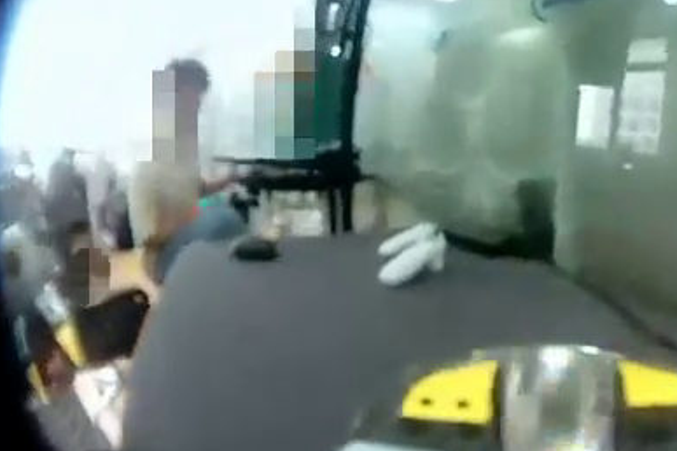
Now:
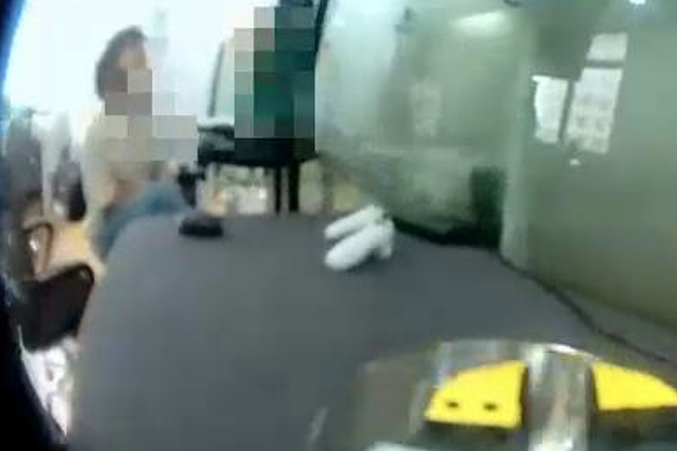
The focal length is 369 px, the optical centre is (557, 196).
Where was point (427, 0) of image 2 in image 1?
[461, 20]
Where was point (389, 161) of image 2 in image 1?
[439, 178]
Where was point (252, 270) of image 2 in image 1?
[305, 288]
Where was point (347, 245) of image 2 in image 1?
[399, 261]
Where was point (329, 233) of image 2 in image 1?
[383, 250]
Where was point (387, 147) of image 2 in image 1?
[437, 165]
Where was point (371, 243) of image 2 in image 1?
[423, 259]
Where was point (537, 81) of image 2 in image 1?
[583, 89]
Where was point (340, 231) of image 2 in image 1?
[392, 248]
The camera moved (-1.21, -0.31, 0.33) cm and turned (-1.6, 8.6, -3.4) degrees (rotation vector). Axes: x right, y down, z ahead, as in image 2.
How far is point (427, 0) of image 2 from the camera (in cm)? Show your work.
In image 1: (461, 20)
Lens distortion: too large to triangulate
Depth by eye ≈ 90.7 cm
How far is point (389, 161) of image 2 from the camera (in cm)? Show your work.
In image 1: (439, 178)
Lens distortion: too large to triangulate
Depth by eye ≈ 103.9 cm
